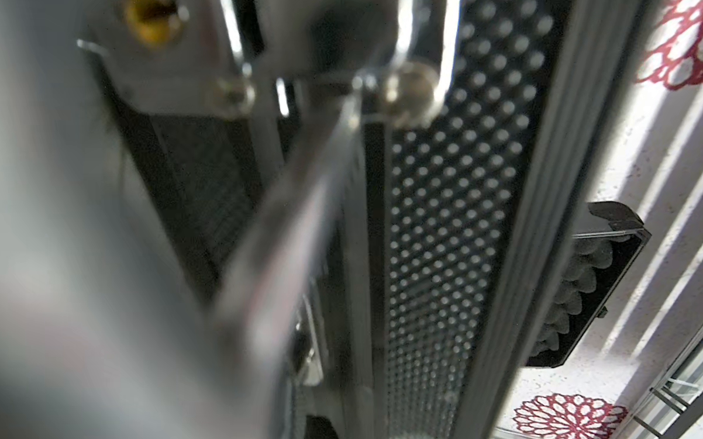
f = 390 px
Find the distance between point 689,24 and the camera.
~40.5 cm.
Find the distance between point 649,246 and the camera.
~56.2 cm.
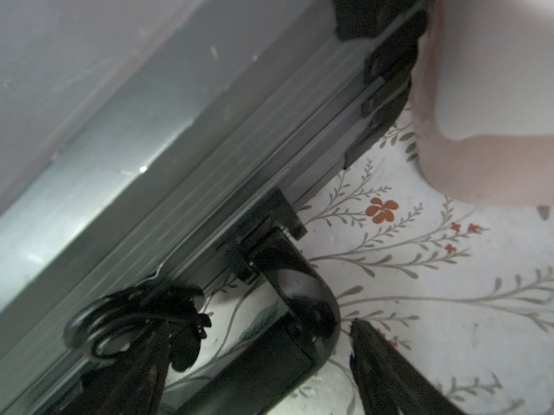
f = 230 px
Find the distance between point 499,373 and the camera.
~9.9 cm.
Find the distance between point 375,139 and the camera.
~13.3 cm.
